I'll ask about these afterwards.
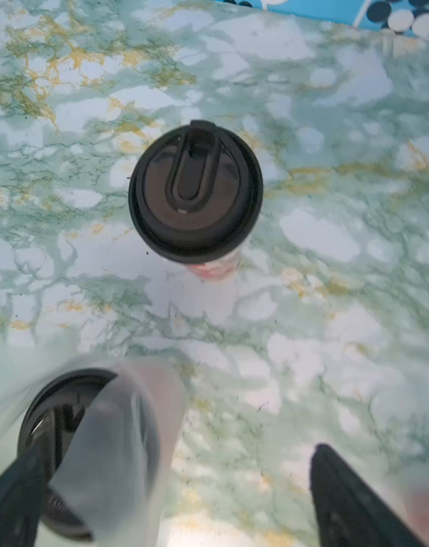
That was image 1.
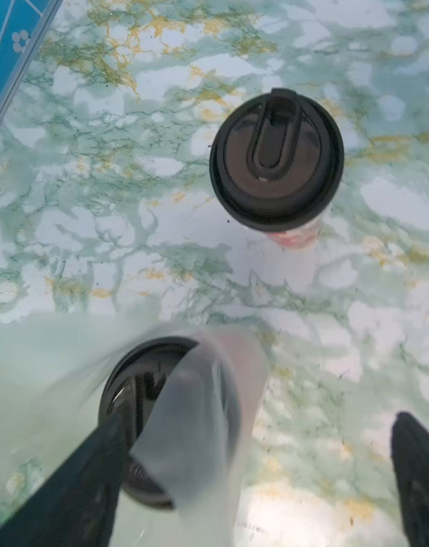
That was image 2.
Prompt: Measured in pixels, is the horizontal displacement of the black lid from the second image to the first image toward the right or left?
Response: Left.

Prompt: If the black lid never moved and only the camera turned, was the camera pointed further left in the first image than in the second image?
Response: No.

